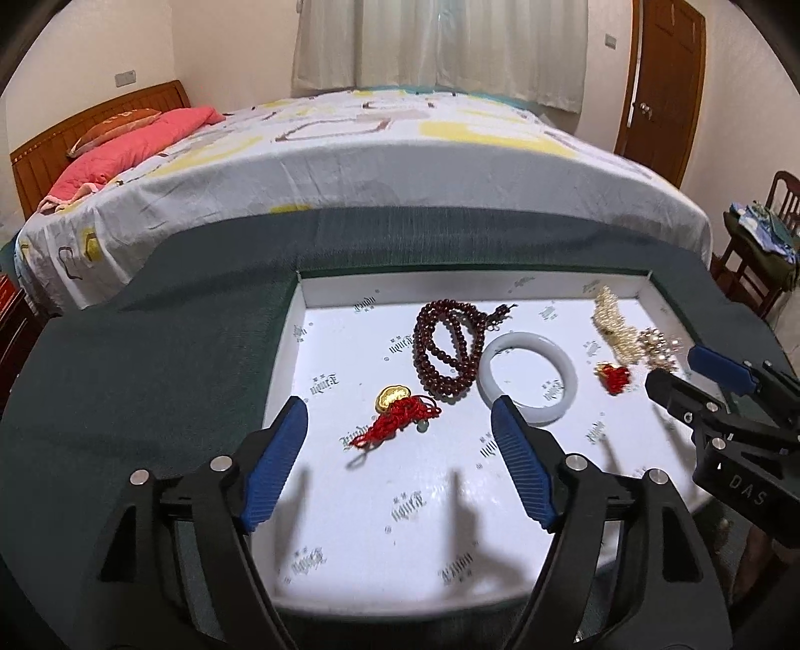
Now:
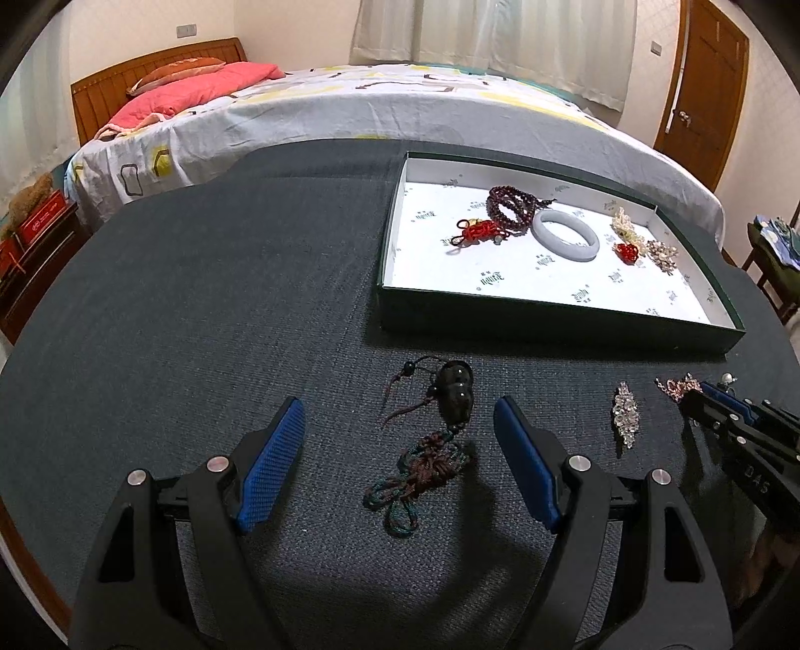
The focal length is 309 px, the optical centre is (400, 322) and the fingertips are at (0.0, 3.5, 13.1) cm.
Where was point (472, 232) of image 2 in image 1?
[383, 425]
